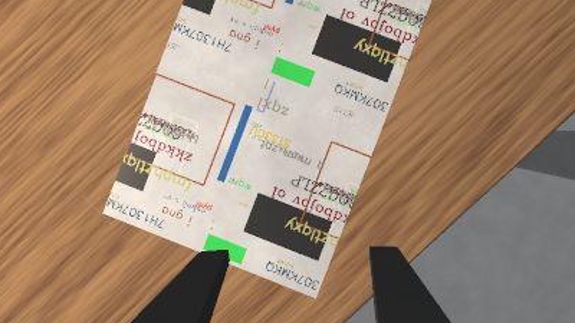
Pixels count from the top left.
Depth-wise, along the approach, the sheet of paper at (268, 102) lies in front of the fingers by 28.5 cm.
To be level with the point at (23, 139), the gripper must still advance 28.2 cm.
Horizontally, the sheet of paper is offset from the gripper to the left.
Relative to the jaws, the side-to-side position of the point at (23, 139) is 27.9 cm to the left.
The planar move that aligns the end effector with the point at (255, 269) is 6.4 cm to the left and 18.1 cm down.
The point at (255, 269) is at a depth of 41.5 cm.
